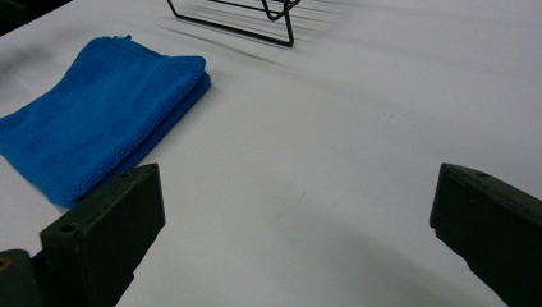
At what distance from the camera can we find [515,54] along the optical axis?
19.3cm

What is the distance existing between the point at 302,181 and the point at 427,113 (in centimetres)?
9.2

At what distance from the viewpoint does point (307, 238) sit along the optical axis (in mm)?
143

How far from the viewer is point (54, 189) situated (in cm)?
19.0

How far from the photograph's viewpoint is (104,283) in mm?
62

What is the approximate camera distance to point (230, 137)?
203mm

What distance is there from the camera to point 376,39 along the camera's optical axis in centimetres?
23.8

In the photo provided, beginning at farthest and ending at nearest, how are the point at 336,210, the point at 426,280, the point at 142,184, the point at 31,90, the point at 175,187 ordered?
1. the point at 31,90
2. the point at 175,187
3. the point at 336,210
4. the point at 426,280
5. the point at 142,184

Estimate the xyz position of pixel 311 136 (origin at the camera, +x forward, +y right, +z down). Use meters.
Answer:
(0.186, 0.027, -0.011)

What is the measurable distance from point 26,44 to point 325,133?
0.51m

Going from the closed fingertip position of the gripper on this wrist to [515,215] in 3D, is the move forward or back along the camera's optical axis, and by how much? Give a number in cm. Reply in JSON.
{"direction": "back", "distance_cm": 4.9}

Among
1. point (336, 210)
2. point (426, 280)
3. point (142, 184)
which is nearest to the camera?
point (142, 184)

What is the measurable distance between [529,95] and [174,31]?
0.34 metres

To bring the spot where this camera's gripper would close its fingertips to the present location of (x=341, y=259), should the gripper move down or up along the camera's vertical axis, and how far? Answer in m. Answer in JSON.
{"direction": "down", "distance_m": 0.044}

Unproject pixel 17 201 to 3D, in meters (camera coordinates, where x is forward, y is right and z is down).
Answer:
(0.210, -0.193, 0.037)

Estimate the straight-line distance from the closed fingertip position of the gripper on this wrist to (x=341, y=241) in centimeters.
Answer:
5.3

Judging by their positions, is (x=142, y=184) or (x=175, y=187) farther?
(x=175, y=187)

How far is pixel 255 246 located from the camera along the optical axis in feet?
0.48

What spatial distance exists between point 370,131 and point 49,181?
8.89 inches

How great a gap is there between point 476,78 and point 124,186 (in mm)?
219

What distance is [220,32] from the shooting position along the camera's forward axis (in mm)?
310

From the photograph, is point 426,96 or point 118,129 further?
point 118,129

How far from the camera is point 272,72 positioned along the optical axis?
9.51 inches

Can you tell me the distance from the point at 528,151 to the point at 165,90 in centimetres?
24.3

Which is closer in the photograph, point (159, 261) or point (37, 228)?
point (159, 261)

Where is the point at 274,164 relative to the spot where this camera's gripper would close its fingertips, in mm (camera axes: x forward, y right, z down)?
(66, -6, 1)

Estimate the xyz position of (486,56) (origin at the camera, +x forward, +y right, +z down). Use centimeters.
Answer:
(19.7, 15.4, -6.9)
